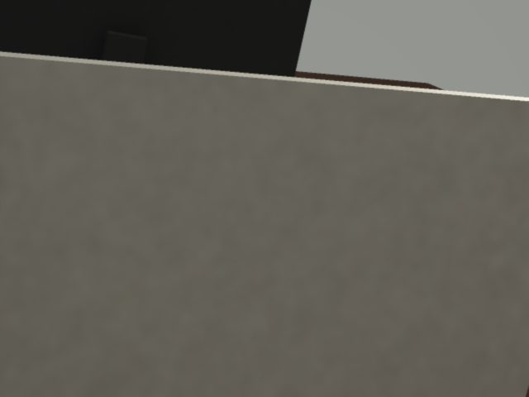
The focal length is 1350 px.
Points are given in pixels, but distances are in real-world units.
- How far are the spot at (169, 391) and the spot at (220, 69) from each other? No need to be exact. Reply in plain English.
- Around 0.5 meters.
- Guess how far the spot at (293, 252) is from the lens. No need to be exact. Reply in plain English.
- 1.7 meters, roughly.
- Estimate the distance that separates the spot at (293, 252) and the spot at (166, 226). No need to be exact. Reply in plain English.
- It comes to 0.2 meters.
